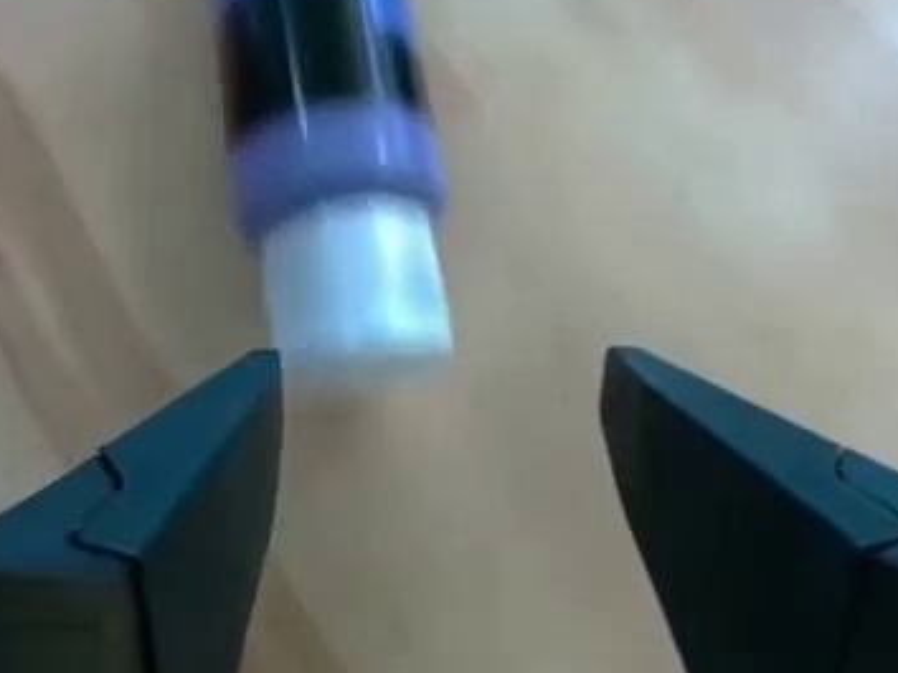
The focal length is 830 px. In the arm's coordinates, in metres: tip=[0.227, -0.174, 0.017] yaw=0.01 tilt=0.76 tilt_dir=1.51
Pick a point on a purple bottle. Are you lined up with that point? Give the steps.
Purple bottle: pixel (310, 79)
Where the gripper would land if lowered straight down: (436, 430)
Gap right in the image ≈ -0.022 m
Gap up in the image ≈ 0.043 m
Image right, in the arm's axes = (cos(yaw), sin(yaw)) = (cos(0.01), sin(0.01)) = (1.000, 0.010)
Image up, in the arm's axes = (-sin(yaw), cos(yaw)) = (-0.010, 1.000)
Move = gap right × image right + gap up × image up = -0.022 × (1.000, 0.010) + 0.043 × (-0.010, 1.000) = (-0.022, 0.043) m
New position = tip + move = (0.227, -0.174) + (-0.022, 0.043) = (0.205, -0.131) m
Distance to move = √((-0.022)² + 0.043²) = 0.048 m
Lined up (within 0.02 m)? 0.048 ≥ 0.02, so no
